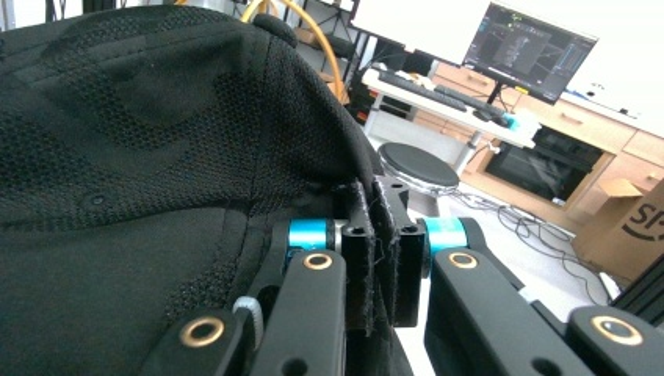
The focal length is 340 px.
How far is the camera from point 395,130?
2095 millimetres

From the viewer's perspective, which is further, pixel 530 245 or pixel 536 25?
pixel 530 245

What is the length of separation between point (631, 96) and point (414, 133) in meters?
1.92

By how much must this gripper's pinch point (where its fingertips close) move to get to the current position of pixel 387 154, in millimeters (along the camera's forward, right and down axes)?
(1142, 197, -129)

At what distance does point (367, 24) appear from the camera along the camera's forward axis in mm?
1757

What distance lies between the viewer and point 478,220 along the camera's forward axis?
2.24m

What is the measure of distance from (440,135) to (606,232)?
1.18 meters

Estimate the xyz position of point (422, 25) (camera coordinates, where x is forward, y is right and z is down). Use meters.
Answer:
(1.713, 0.458, -0.817)

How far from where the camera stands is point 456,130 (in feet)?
6.90

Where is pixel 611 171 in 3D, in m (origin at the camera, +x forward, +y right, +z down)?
(2.321, 1.925, -0.110)

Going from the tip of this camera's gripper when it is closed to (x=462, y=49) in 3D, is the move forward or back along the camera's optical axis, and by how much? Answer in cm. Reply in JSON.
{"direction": "forward", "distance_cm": 161.8}

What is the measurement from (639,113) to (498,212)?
4.084 feet

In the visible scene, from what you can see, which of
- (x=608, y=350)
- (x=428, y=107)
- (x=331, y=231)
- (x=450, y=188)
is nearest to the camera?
(x=608, y=350)

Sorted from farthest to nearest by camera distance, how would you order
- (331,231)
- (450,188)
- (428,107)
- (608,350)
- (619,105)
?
1. (619,105)
2. (428,107)
3. (450,188)
4. (331,231)
5. (608,350)

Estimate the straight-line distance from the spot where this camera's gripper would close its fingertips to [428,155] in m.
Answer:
1.35

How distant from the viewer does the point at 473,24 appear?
1673 millimetres

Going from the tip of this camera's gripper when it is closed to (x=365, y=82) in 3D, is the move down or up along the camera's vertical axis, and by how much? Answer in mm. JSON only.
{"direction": "up", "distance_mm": 487}

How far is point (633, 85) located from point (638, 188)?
3.302 feet

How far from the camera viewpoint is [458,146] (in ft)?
6.73

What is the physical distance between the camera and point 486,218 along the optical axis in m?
2.29

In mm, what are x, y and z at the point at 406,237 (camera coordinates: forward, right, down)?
(82, 18, 12)

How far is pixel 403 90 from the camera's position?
5.221 ft

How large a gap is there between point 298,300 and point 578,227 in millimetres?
3054

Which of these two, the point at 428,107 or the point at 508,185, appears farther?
the point at 508,185

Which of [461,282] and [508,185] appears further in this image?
[508,185]

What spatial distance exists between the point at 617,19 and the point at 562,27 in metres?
1.48

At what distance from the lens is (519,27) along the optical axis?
166.3 centimetres
